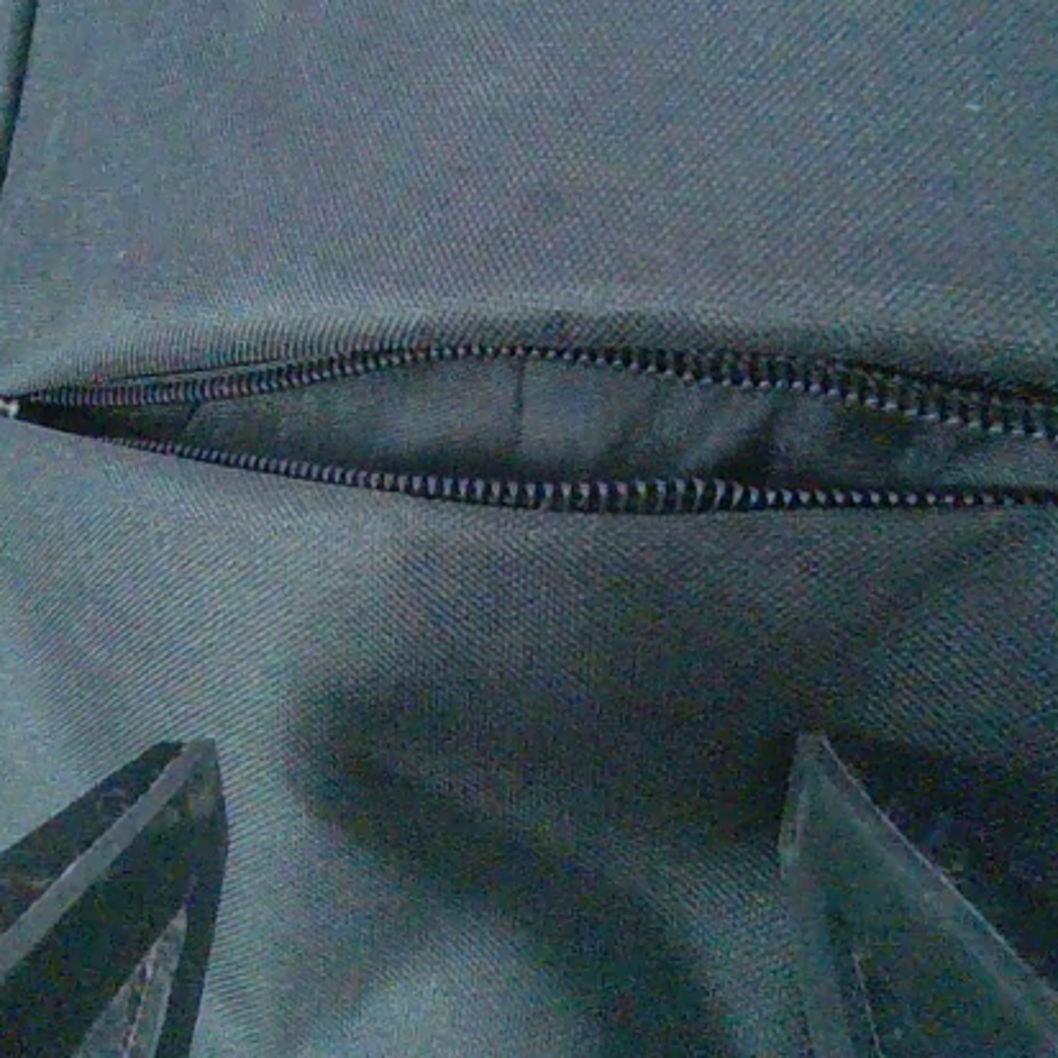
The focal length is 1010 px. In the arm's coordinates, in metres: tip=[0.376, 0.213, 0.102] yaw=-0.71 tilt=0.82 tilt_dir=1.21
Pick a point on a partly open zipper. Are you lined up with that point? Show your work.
Partly open zipper: pixel (569, 431)
Spot straight below the gripper: (519, 795)
Gap right in the picture ≈ 0.006 m
Gap up in the picture ≈ 0.036 m
Picture right, in the arm's axes = (cos(yaw), sin(yaw)) = (cos(-0.71), sin(-0.71)) = (0.758, -0.652)
Picture up, in the arm's axes = (-sin(yaw), cos(yaw)) = (0.652, 0.758)
Move = gap right × picture right + gap up × picture up = 0.006 × (0.758, -0.652) + 0.036 × (0.652, 0.758) = (0.028, 0.023) m
New position = tip + move = (0.376, 0.213) + (0.028, 0.023) = (0.404, 0.236) m
Length of the move = √(0.028² + 0.023²) = 0.036 m
Lined up (within 0.02 m)? 0.036 ≥ 0.02, so no
